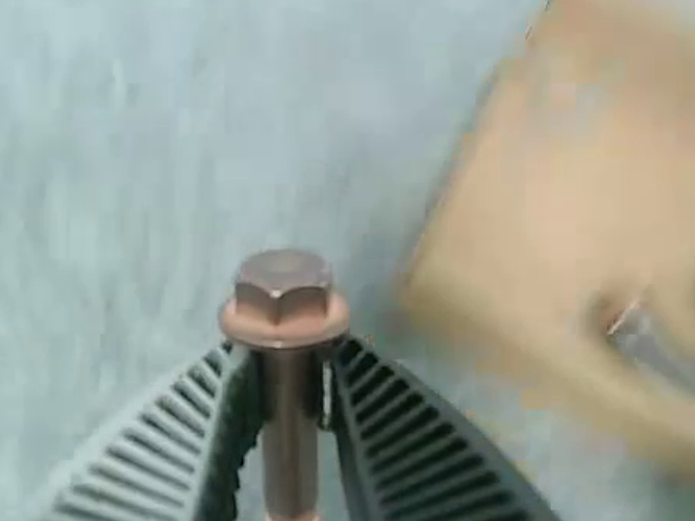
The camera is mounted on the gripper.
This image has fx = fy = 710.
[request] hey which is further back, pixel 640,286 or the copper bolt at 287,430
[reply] pixel 640,286
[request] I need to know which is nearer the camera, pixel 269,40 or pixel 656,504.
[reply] pixel 656,504
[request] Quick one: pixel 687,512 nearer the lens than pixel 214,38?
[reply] Yes
